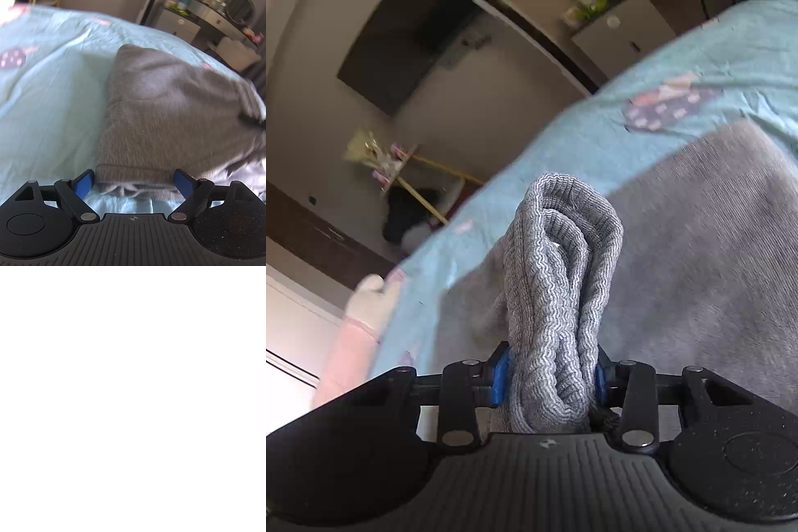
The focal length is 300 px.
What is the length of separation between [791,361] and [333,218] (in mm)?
3152

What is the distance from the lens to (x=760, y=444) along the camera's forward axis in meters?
0.042

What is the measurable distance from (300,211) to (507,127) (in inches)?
88.73

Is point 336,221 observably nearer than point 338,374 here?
No

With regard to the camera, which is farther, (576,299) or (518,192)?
(518,192)

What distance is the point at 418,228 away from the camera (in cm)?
209.7

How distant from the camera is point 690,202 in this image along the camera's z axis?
0.593ft

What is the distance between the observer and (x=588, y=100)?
0.471 m

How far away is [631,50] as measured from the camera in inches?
40.79

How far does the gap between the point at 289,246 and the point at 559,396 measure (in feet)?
12.786

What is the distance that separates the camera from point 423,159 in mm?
1882

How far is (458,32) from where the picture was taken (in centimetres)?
130.1

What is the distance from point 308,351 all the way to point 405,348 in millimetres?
1367

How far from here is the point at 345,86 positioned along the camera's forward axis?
1506 millimetres

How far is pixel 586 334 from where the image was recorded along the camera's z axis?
111mm

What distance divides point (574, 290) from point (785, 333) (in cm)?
11.7

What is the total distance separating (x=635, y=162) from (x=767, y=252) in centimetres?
21.2

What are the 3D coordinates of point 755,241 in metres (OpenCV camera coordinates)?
(0.128, -0.015, 0.142)

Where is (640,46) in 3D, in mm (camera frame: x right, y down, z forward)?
(448, -953, 1014)

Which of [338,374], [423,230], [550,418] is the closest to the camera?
[550,418]

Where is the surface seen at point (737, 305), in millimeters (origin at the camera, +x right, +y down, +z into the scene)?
(111, 21, 138)

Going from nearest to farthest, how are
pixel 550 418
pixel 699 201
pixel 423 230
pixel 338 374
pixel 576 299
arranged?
pixel 550 418, pixel 576 299, pixel 699 201, pixel 338 374, pixel 423 230

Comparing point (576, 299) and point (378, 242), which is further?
point (378, 242)
